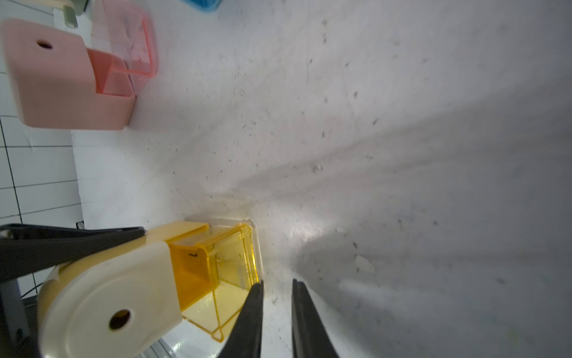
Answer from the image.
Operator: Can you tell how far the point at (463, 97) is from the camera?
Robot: 2.4 in
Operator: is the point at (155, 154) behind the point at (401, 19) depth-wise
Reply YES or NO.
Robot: YES
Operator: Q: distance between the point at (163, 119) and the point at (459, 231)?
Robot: 8.0 in
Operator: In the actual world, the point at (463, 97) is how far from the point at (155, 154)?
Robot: 8.7 in
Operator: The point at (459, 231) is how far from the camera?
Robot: 2.6 in
